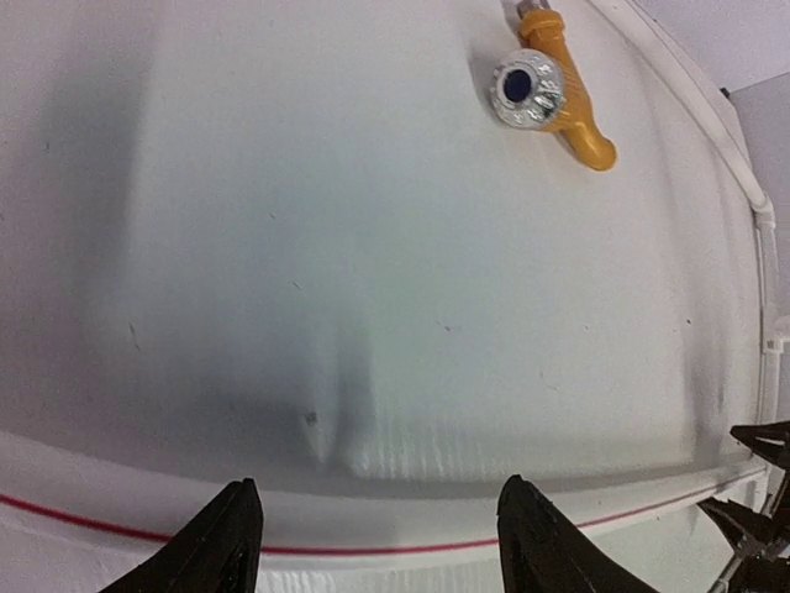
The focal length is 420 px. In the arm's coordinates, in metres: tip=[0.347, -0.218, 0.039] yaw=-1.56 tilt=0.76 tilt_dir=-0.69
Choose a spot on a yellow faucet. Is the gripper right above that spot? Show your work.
Yellow faucet: at (541, 27)
Going straight down, the gripper lands at: (319, 459)
Offset right in the picture ≈ 0.115 m
Offset up in the picture ≈ 0.207 m
Picture right, in the arm's axes = (cos(yaw), sin(yaw)) = (cos(-1.56), sin(-1.56)) = (0.011, -1.000)
Picture up, in the arm's axes = (-sin(yaw), cos(yaw)) = (1.000, 0.011)
Move = offset right × picture right + offset up × picture up = 0.115 × (0.011, -1.000) + 0.207 × (1.000, 0.011) = (0.208, -0.113) m
New position = tip + move = (0.347, -0.218) + (0.208, -0.113) = (0.555, -0.331) m
Distance to move = √(0.208² + (-0.113)²) = 0.237 m
Lined up (within 0.02 m)? 0.237 ≥ 0.02, so no
